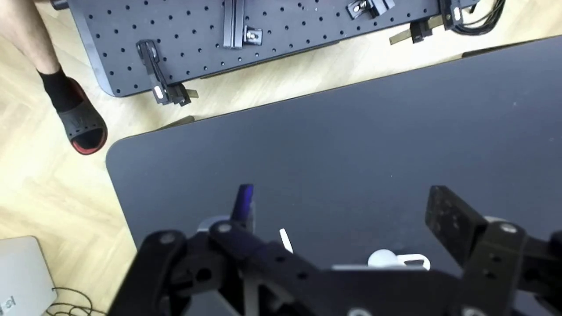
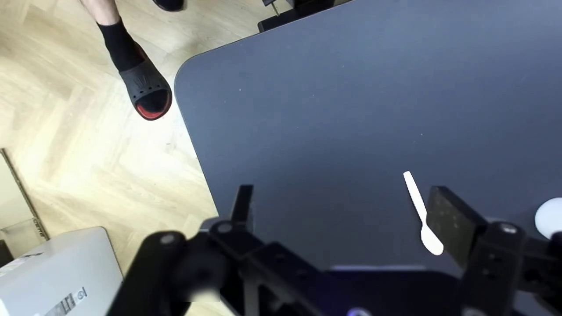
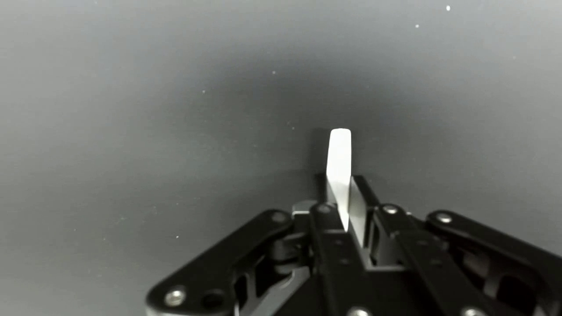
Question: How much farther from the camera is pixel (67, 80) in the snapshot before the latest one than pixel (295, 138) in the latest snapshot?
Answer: 44.2 inches.

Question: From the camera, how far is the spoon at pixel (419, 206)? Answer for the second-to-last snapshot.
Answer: 20.6 inches.

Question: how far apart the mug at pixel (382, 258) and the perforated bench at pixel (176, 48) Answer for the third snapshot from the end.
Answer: 23.7 inches.

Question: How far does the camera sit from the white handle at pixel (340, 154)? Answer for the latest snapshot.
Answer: 6.7 inches.

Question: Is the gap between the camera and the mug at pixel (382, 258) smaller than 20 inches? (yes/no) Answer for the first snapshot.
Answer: No.

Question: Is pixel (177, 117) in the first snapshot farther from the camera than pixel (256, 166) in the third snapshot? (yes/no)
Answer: Yes.

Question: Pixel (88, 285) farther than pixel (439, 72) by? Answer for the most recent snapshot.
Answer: 1.8 inches.

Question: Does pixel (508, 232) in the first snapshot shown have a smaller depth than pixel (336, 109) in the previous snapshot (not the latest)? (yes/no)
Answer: Yes.

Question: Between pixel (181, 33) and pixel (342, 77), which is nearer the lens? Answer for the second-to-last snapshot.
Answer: Pixel (342, 77).

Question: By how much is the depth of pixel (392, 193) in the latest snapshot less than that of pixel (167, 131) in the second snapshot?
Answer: 44.4 inches.

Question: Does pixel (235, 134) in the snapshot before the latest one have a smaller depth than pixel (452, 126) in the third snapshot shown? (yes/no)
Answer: No.

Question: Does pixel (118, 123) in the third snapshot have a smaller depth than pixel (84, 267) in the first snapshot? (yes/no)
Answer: Yes.

